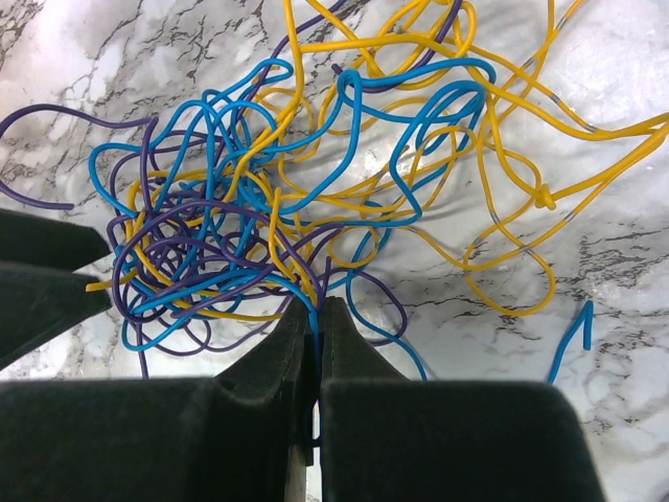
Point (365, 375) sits 7.9 centimeters from the camera.
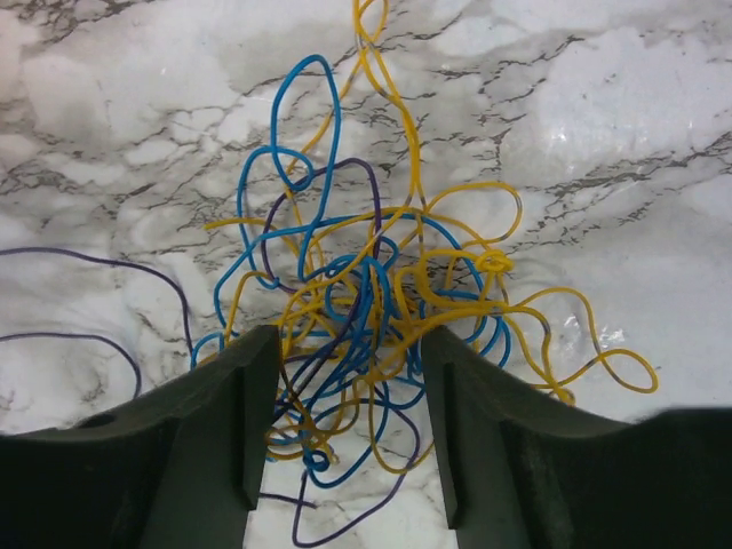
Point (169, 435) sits 7.0 centimeters from the camera.
